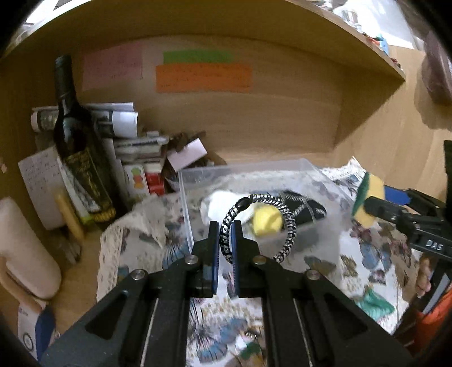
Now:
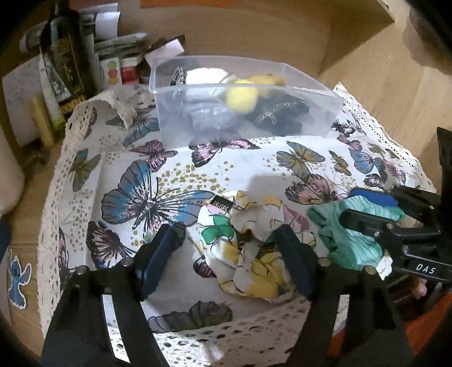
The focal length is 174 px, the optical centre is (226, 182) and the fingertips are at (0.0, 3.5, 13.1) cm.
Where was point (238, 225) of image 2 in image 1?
[262, 344]
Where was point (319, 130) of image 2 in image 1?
[334, 231]
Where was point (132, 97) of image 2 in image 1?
[162, 216]
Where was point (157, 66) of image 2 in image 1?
[182, 175]
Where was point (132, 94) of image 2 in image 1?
[162, 212]
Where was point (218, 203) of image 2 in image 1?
[249, 333]
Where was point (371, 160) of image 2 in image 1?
[378, 253]
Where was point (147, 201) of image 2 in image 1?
[196, 328]
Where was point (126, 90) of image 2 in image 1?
[155, 206]
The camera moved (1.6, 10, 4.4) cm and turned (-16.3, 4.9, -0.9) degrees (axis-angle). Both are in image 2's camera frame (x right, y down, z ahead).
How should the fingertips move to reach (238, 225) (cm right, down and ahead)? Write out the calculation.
In image 1: (262, 344)
Lens distortion: too large to triangulate
Depth by eye ≈ 11.3 cm
Right of the camera = (x - centre x) · depth / focal length = (238 - 226) · 11.3 / 174 = 0.8 cm
Down from the camera = (y - centre y) · depth / focal length = (225 - 182) · 11.3 / 174 = 2.8 cm
From the fingertips = (right, down, depth) - fingertips = (0.8, 2.8, 11.3) - (0.0, 3.5, 13.1) = (0.8, -0.7, -1.8) cm
Would the fingertips close on that exact spot? maybe
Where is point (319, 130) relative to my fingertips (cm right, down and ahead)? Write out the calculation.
In image 1: (334, 231)
Lens distortion: too large to triangulate
Depth by eye ≈ 23.6 cm
Right of the camera ≈ 14.7 cm
Down from the camera ≈ -8.3 cm
From the fingertips = (right, down, depth) - fingertips = (14.7, -8.3, 23.6) - (0.0, 3.5, 13.1) = (14.7, -11.8, 10.5) cm
Would the fingertips close on that exact spot? no
